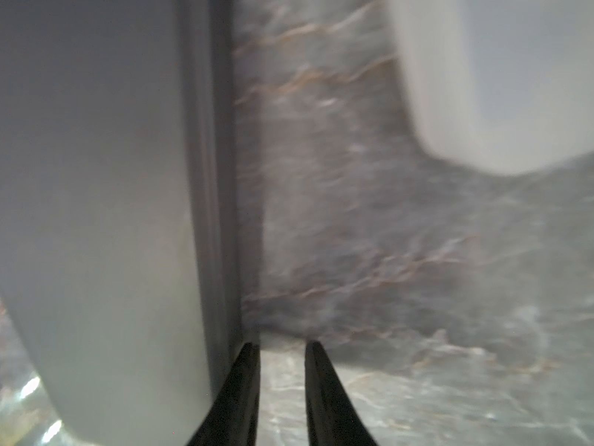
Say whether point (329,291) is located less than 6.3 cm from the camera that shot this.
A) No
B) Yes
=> A
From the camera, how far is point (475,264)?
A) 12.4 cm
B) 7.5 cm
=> B
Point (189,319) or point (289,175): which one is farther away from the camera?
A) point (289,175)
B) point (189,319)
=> B
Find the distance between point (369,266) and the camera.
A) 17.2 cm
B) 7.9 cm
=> B
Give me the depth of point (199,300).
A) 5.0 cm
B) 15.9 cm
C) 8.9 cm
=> C
